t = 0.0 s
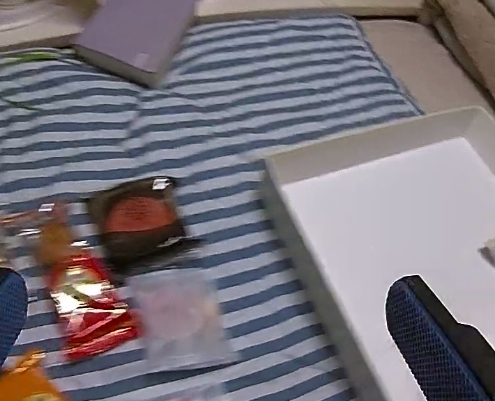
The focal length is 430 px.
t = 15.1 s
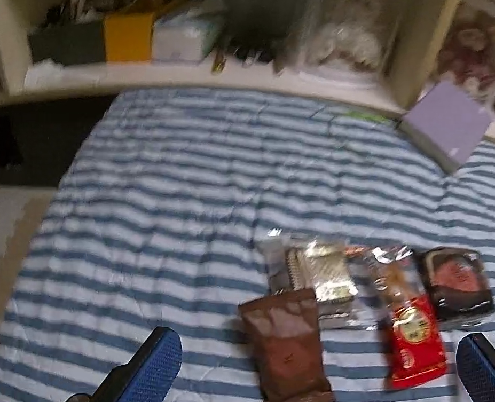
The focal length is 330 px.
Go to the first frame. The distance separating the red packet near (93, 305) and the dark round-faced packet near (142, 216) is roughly 8.1 cm.
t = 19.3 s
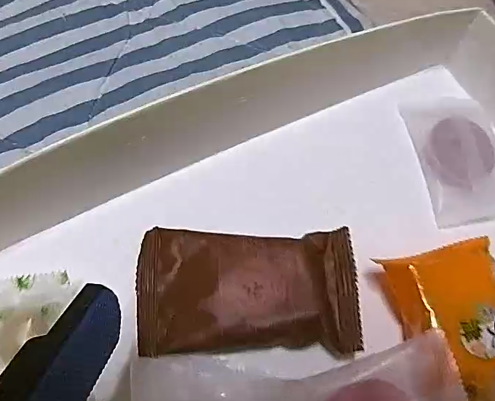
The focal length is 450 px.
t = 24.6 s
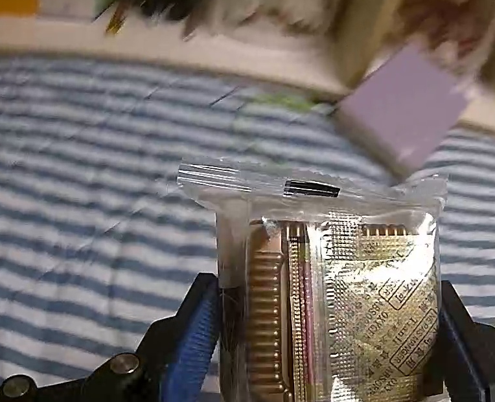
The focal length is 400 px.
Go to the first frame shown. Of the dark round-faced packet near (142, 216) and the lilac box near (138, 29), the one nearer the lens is the dark round-faced packet.
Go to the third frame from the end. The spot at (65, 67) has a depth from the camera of 49.3 cm.
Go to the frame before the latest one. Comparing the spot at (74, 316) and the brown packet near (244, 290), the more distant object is the brown packet near (244, 290).
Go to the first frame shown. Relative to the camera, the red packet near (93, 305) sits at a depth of 28.9 cm.
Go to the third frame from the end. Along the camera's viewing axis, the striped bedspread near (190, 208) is 31.4 cm out.
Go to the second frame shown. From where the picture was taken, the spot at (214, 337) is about 24.2 cm away.
